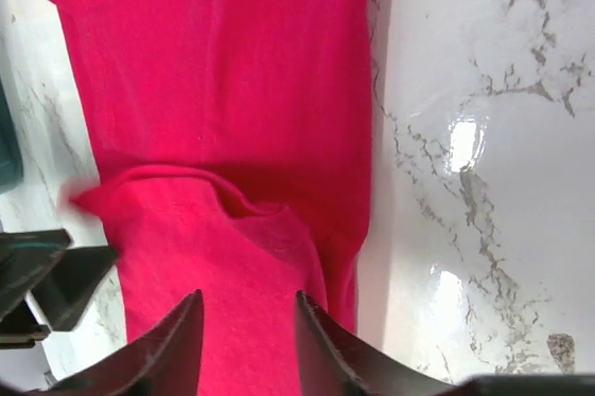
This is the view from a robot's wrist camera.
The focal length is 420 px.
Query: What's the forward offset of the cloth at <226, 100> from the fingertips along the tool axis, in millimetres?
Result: Approximately 84 millimetres
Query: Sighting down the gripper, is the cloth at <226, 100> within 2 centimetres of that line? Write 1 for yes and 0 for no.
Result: 0
